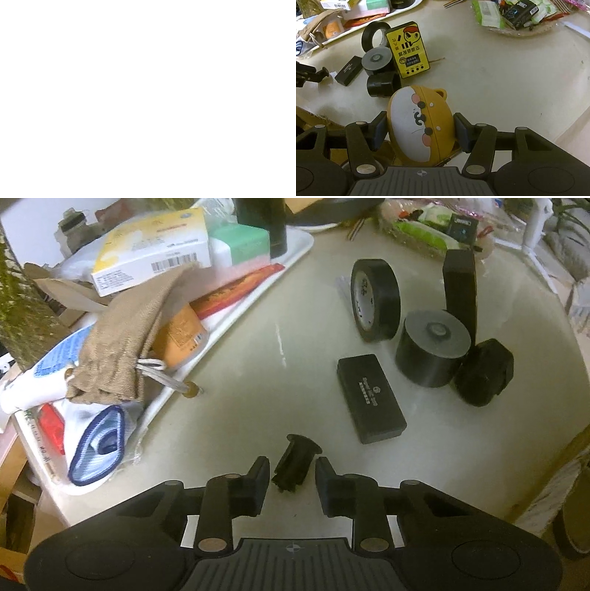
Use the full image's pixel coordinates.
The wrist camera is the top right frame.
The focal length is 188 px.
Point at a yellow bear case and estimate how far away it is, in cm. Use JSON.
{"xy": [420, 126], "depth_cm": 11.3}
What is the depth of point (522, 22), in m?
0.346
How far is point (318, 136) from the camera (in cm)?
7.2
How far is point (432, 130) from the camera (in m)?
0.112
